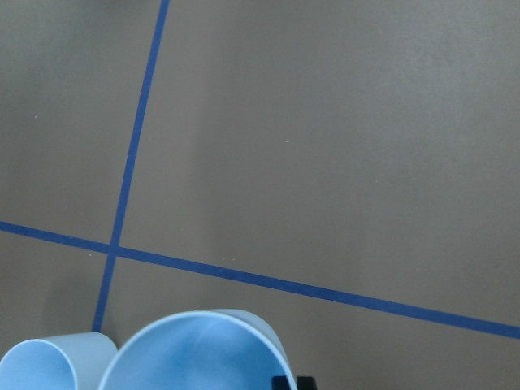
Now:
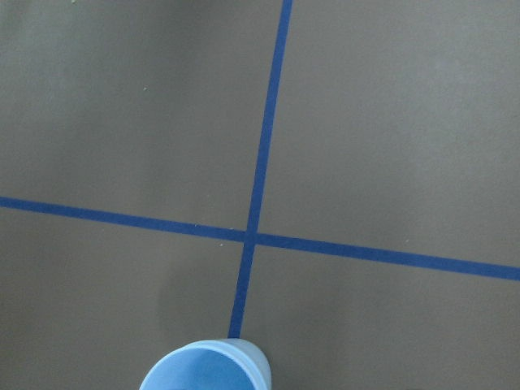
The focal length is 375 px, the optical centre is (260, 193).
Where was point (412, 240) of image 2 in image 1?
[237, 259]
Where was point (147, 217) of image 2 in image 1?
[34, 228]
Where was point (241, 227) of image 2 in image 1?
[106, 240]
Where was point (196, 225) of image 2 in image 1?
[71, 237]
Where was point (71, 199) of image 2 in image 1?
out of view
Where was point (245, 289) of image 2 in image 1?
[106, 293]
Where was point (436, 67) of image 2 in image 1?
[275, 107]
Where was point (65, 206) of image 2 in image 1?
out of view
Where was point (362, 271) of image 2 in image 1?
[196, 283]
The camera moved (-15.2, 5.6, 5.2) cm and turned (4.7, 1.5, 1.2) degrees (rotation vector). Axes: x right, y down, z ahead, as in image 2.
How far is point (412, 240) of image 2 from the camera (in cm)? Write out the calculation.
Match in image 1: (237, 259)
Lens distortion: small
With the camera's turn undone = (237, 259) rotated by (-4.7, -1.5, -1.2) degrees = (228, 292)
Disparity in x = 228 - 412 = -184 px
Pixels from centre = 228 - 260 = -32 px
Depth = (focal length * move right - pixels from centre * move ahead) / disparity = (375 * (-15.2) - (-32) * 5.2) / (-184) = (-5700 - (-166.4)) / (-184) = -5533.6 / (-184) = 30.1 cm
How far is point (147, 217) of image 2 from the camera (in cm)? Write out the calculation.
Match in image 1: (34, 228)
Lens distortion: small
With the camera's turn undone = (34, 228) rotated by (-4.7, -1.5, -1.2) degrees = (19, 265)
Disparity in x = 19 - 147 = -128 px
Pixels from centre = 19 - 260 = -241 px
Depth = (focal length * move right - pixels from centre * move ahead) / disparity = (375 * (-15.2) - (-241) * 5.2) / (-128) = (-5700 - (-1253.2)) / (-128) = -4446.8 / (-128) = 34.7 cm
